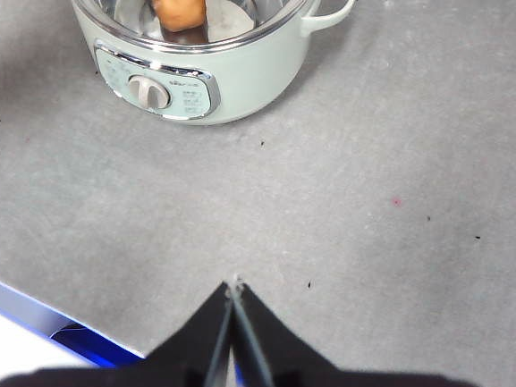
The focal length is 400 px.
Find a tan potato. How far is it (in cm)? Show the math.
Position in the image: (181, 13)
Edge pixels: (157, 16), (205, 16)
Size in pixels = 205 - 157 = 48 px
Actual size ≈ 4.8 cm
Distance from the camera = focal length · actual size / size in pixels = 400 · 4.8 / 48 = 40.0 cm
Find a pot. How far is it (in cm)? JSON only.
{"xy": [239, 89], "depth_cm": 38.4}
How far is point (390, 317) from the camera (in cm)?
40.1
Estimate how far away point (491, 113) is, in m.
0.470
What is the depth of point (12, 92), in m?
0.473
